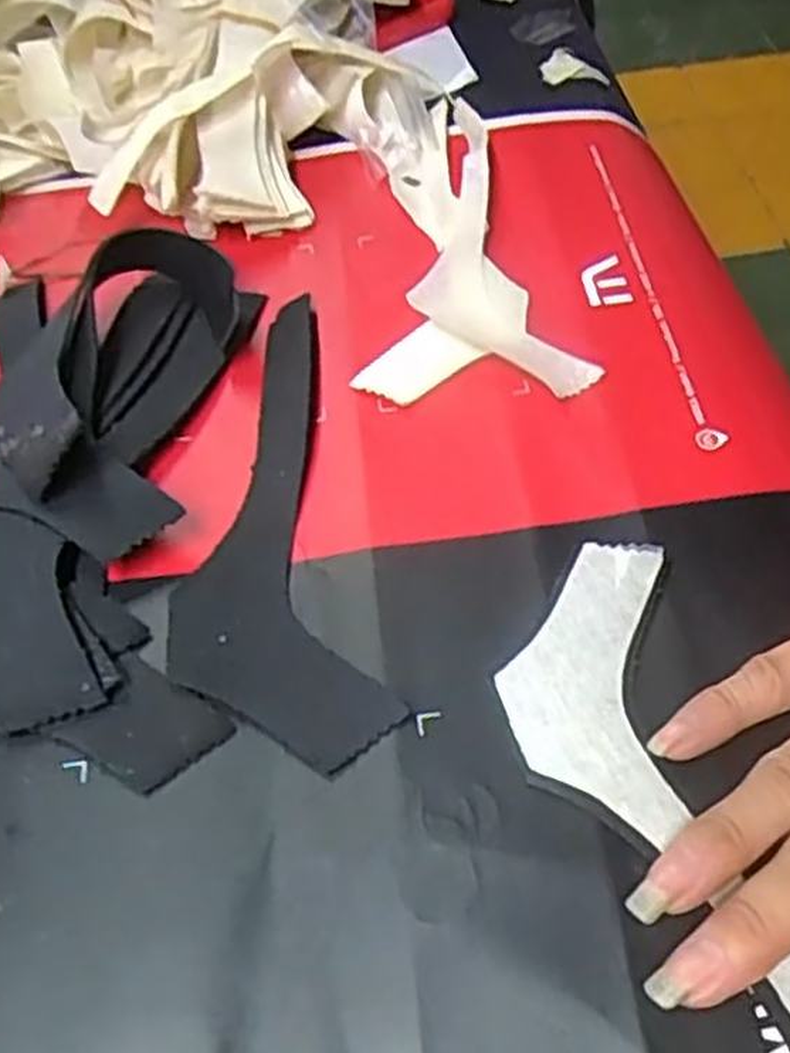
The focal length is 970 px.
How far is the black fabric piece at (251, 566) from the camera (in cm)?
30.9
